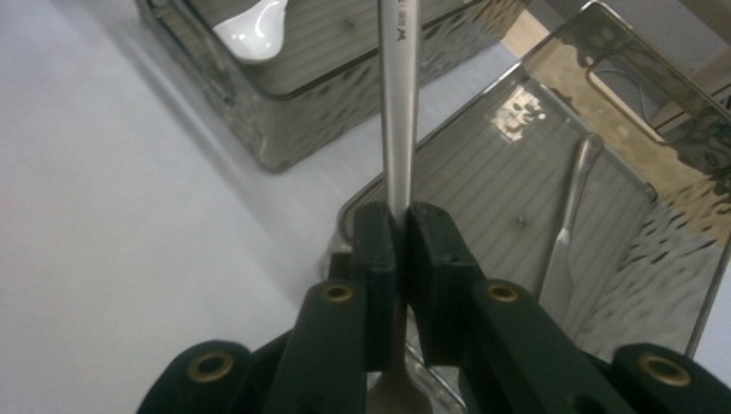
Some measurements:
camera range to the fork at <397, 104> - 91 mm.
the spot at pixel <178, 330> z-depth - 189 mm.
the spot at pixel <466, 190> range from camera - 263 mm.
